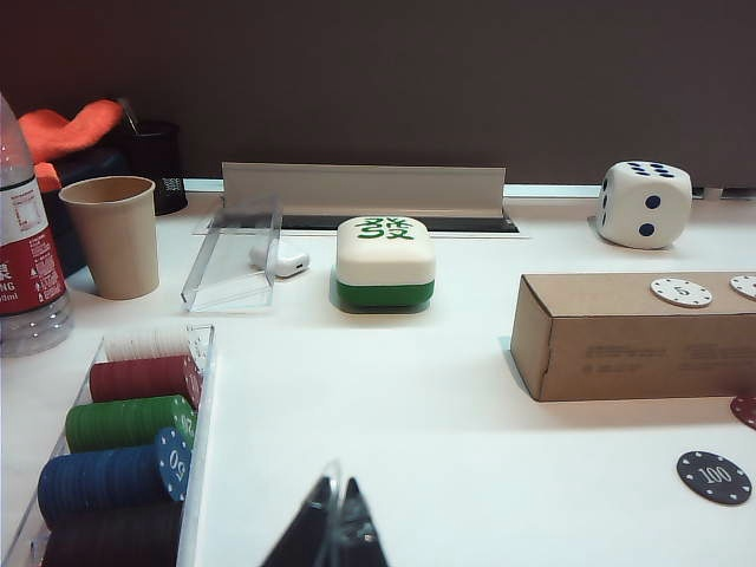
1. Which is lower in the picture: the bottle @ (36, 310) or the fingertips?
The fingertips are lower in the picture.
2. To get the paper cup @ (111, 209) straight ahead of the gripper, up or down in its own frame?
It's down in the gripper's frame.
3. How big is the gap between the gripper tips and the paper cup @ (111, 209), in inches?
I estimate 16.3 inches.
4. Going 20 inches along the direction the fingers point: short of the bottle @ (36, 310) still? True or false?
False
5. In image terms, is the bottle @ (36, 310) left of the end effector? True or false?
True
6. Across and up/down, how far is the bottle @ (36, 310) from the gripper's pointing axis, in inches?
Move 9.8 inches to the left and 5.0 inches down.
